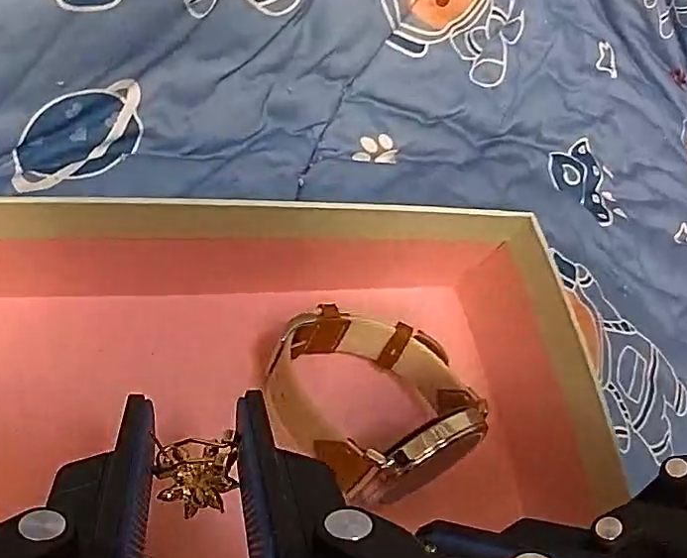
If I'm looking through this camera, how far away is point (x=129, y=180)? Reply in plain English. The camera is separated from point (x=129, y=180) by 19.5 cm.
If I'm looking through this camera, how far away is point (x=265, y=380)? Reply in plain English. The camera is separated from point (x=265, y=380) by 17.8 cm.
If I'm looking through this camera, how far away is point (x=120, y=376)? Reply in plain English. The camera is separated from point (x=120, y=376) by 16.0 cm.
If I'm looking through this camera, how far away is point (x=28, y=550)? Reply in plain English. The camera is separated from point (x=28, y=550) by 6.6 cm.
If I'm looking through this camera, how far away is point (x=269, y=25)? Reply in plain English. The camera is separated from point (x=269, y=25) by 20.3 cm.
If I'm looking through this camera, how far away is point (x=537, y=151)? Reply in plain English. The camera is separated from point (x=537, y=151) by 30.3 cm.
